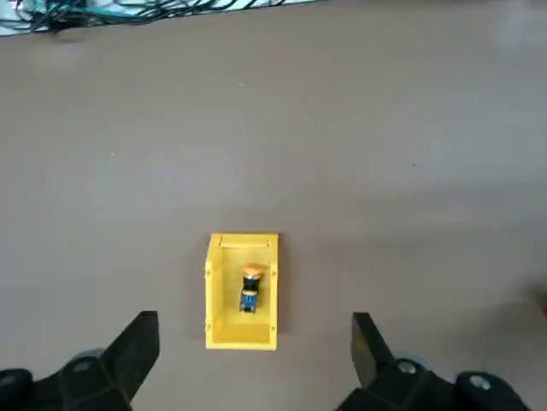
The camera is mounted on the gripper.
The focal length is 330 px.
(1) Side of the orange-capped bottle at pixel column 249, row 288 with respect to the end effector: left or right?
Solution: left
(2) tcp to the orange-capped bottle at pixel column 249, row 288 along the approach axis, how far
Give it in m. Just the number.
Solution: 0.396
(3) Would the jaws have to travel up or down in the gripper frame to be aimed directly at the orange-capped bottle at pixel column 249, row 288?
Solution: down
